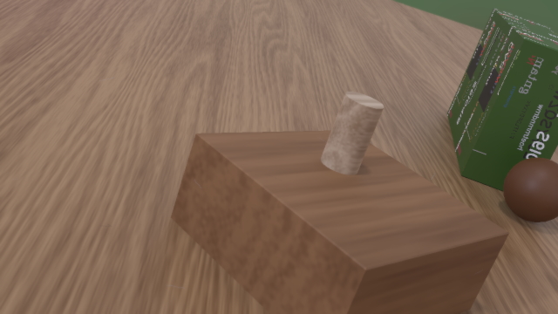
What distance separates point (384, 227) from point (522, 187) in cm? 19.1
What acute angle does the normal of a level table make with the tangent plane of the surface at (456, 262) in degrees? 0
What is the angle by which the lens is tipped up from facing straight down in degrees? 69
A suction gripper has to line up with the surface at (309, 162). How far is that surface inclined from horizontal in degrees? 0
